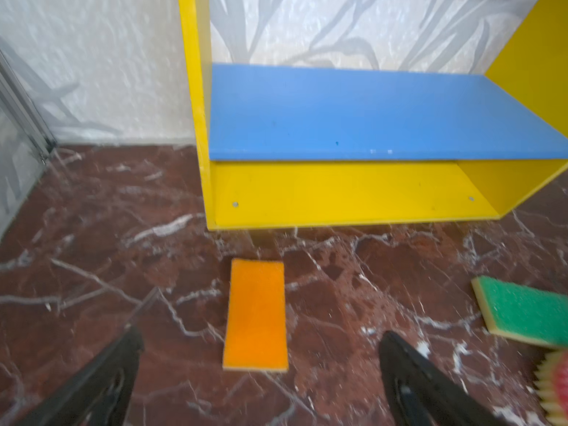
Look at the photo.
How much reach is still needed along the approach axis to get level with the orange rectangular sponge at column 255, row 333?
12.1 cm

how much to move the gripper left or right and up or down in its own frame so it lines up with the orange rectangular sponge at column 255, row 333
0.2 cm to the left; 15.4 cm down

